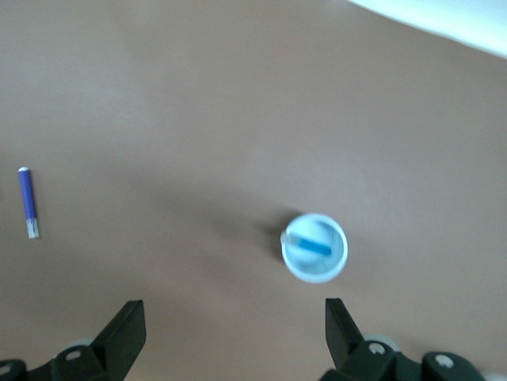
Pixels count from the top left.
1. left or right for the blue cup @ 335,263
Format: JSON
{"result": "right"}
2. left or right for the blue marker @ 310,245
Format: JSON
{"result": "right"}
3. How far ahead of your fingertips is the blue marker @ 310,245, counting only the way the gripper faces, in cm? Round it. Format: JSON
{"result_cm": 33}
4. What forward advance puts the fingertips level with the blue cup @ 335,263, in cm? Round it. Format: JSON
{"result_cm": 25}
